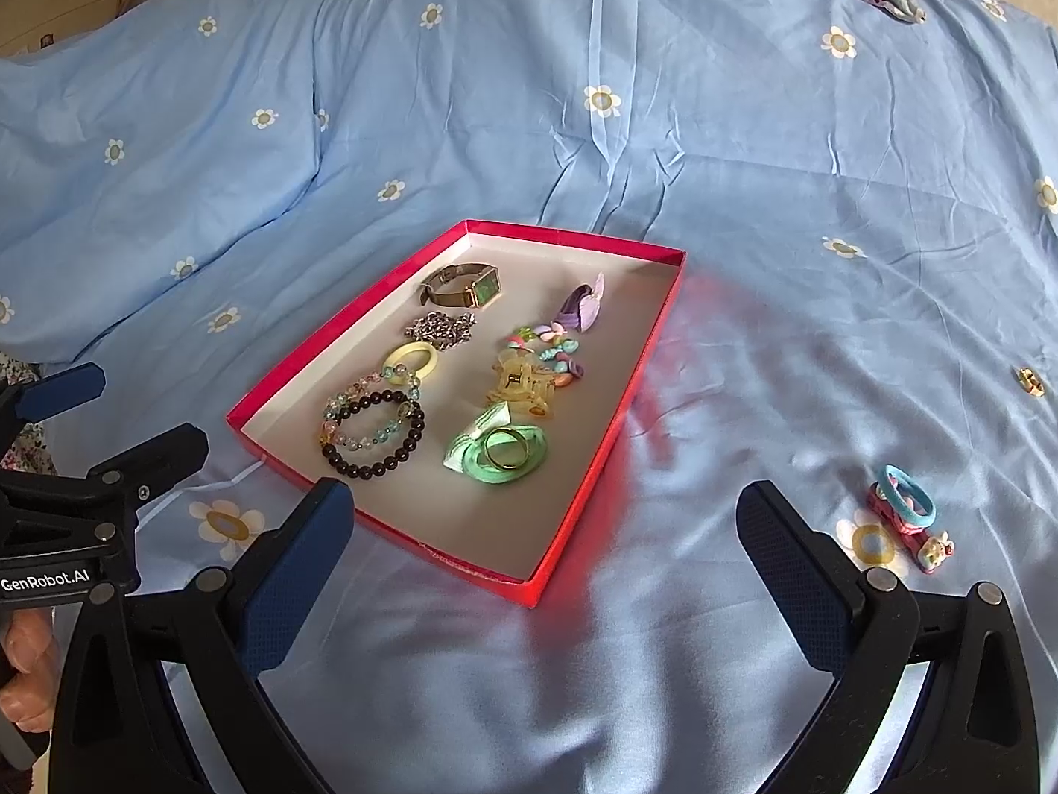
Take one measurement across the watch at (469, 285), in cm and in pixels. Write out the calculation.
Real size ~ 6.5 cm
Edge pixels: (420, 285), (500, 285)
Size in pixels = 500 - 420 = 80 px
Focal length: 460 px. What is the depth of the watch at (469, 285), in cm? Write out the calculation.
Distance from the camera = focal length * real size / size in pixels = 460 * 6.5 / 80 = 37.4 cm
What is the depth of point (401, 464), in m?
0.23
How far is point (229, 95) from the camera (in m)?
0.60
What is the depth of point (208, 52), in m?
0.56
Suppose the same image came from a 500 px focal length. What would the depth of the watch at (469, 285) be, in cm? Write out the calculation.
Distance from the camera = focal length * real size / size in pixels = 500 * 6.5 / 80 = 40.6 cm
